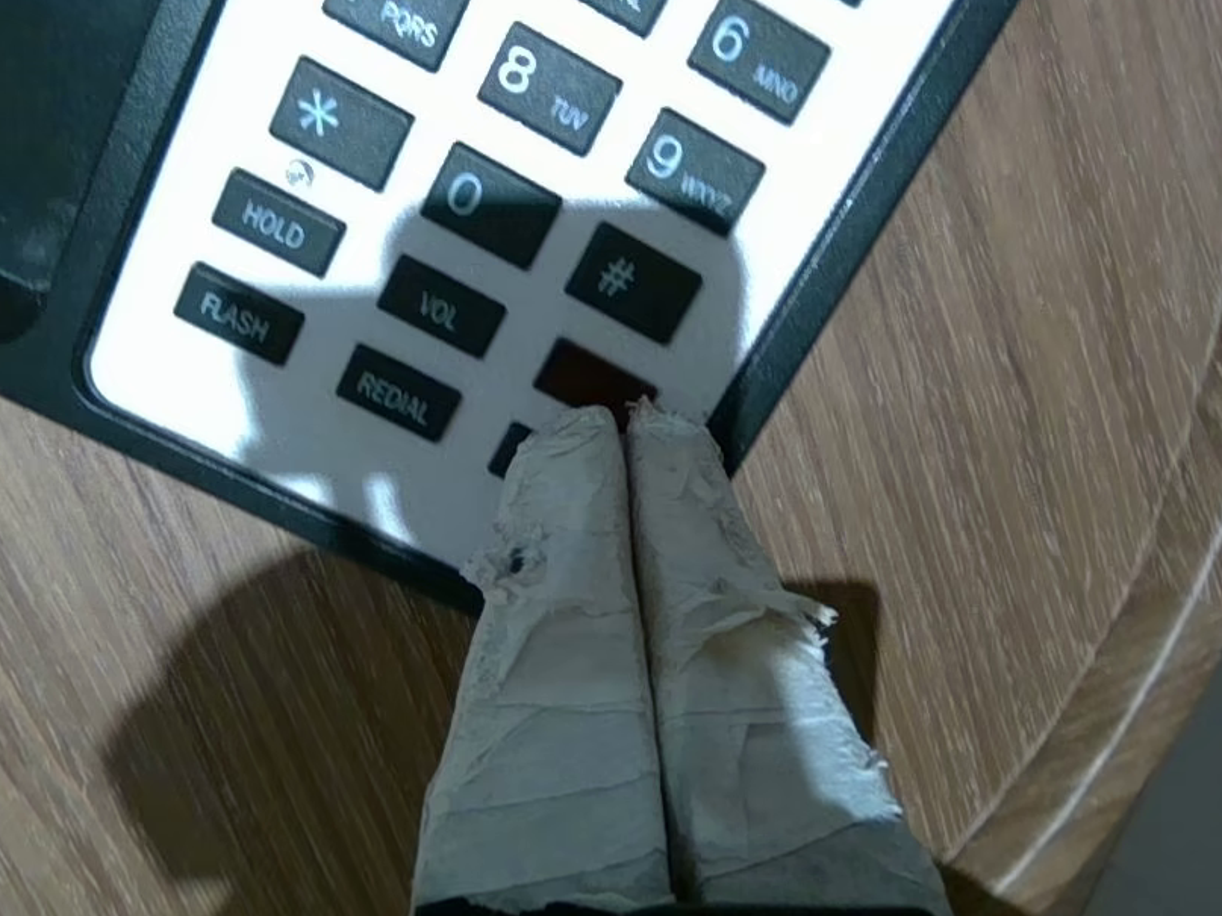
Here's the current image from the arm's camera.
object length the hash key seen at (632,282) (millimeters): 14
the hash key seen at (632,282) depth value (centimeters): 12
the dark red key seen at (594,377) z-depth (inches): 5
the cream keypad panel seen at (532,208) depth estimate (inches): 5
